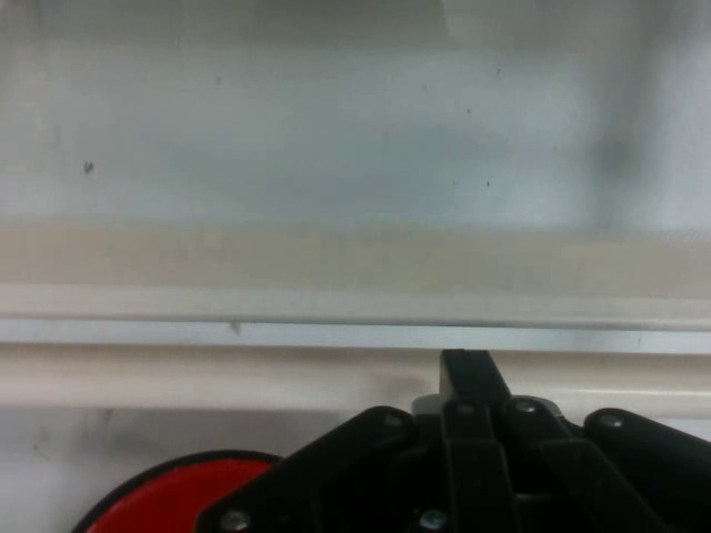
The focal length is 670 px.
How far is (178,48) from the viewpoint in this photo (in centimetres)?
37.2

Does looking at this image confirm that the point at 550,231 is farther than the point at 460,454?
Yes

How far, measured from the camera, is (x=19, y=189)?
14.00 inches

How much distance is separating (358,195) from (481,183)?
0.066m

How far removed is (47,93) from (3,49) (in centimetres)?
3.8

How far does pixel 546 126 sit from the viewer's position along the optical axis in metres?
0.363

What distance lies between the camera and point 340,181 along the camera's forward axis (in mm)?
357

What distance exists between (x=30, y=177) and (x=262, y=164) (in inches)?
4.79

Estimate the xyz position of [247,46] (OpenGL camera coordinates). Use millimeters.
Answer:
(-60, 121, -372)

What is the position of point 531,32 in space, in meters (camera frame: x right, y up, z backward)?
(0.097, 0.129, -0.374)

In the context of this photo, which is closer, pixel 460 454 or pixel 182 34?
pixel 460 454

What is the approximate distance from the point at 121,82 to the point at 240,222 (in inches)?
4.05

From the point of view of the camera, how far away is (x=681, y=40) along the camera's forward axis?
0.373 m

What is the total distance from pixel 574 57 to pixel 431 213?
0.392 ft

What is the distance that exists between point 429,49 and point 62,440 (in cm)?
27.8

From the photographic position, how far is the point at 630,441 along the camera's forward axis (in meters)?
0.129

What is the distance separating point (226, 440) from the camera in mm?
343

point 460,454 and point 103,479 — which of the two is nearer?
point 460,454

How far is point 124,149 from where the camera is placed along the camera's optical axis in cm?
36.0

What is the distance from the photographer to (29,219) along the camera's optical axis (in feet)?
1.155

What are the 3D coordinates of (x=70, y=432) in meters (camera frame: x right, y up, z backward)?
(-0.140, -0.082, -0.333)
